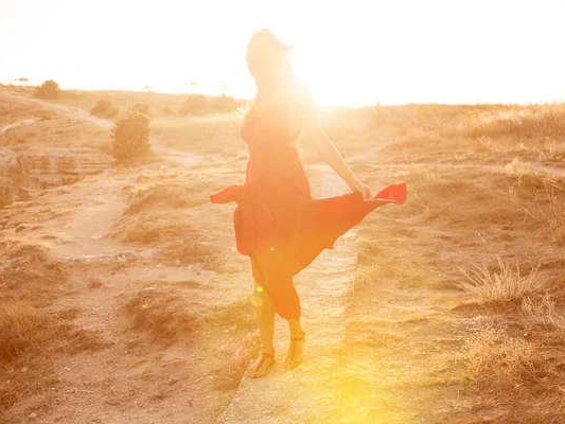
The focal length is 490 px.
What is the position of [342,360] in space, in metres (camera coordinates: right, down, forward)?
(0.43, 1.06, 3.52)

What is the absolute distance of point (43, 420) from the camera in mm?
4318

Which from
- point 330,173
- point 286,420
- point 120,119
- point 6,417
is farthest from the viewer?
point 120,119

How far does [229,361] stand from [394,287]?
217 centimetres

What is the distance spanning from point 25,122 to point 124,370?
3154 cm

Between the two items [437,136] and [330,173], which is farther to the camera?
[437,136]

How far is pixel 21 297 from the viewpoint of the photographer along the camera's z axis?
6.39 meters

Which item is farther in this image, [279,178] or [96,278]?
[96,278]

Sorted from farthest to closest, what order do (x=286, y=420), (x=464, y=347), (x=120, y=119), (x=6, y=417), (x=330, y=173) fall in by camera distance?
(x=120, y=119) > (x=330, y=173) > (x=6, y=417) > (x=464, y=347) > (x=286, y=420)

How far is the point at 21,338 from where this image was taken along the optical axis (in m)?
5.41

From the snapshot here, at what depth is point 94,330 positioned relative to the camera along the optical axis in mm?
5611

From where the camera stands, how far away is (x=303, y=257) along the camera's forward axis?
134 inches

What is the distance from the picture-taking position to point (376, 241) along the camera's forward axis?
708 centimetres

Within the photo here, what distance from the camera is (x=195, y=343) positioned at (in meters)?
4.85

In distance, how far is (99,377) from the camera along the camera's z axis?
15.7ft

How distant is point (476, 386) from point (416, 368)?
1.47ft

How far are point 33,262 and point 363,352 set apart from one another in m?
5.82

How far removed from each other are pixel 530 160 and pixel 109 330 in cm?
937

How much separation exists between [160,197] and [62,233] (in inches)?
83.8

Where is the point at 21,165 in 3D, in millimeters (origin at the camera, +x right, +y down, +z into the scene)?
(-10760, -1903, 20301)

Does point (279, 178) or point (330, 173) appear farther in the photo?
point (330, 173)

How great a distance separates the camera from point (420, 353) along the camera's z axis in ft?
11.9

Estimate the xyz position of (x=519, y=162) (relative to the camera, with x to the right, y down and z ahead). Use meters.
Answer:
(4.77, -0.99, 9.89)
